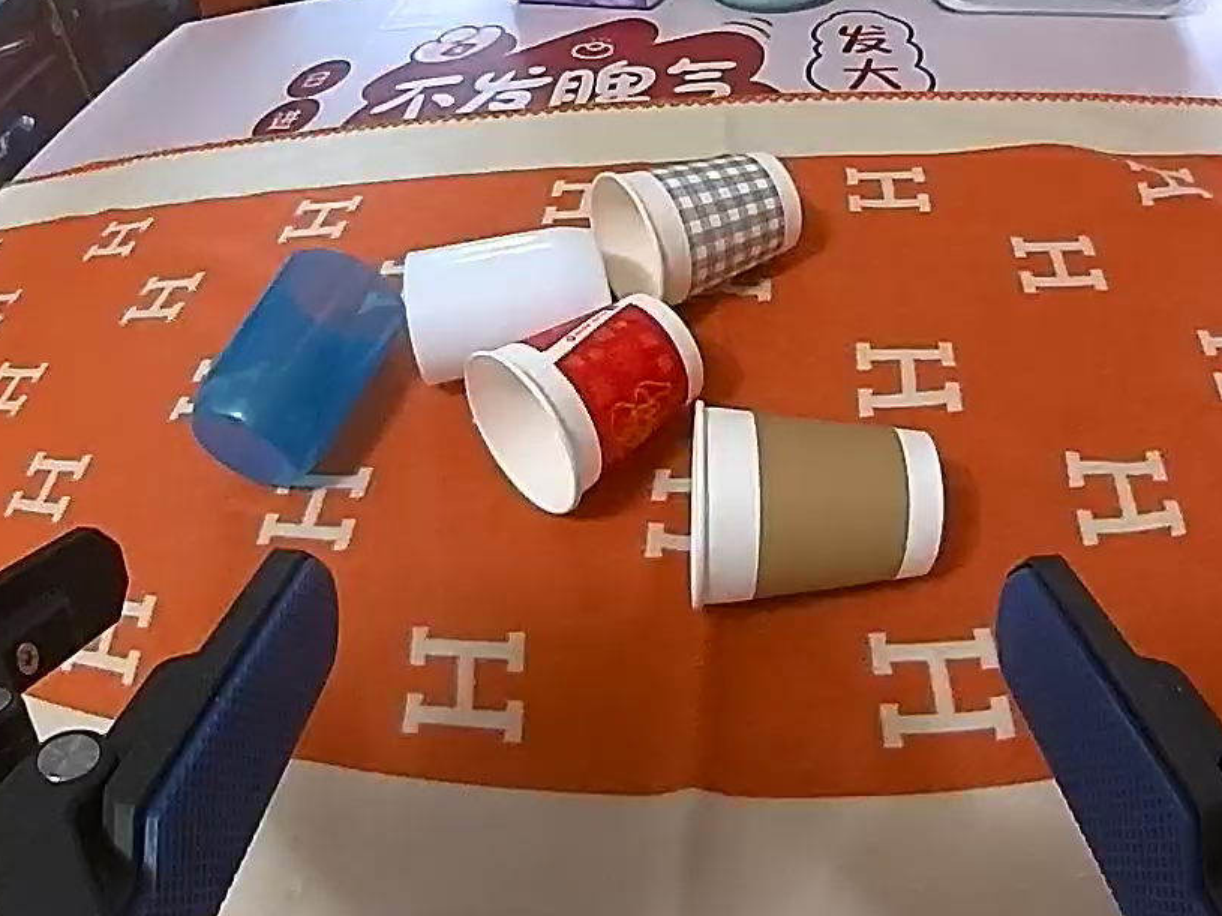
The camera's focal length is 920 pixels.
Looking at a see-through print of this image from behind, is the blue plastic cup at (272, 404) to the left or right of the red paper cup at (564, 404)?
right

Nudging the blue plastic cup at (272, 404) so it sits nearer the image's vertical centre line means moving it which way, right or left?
right

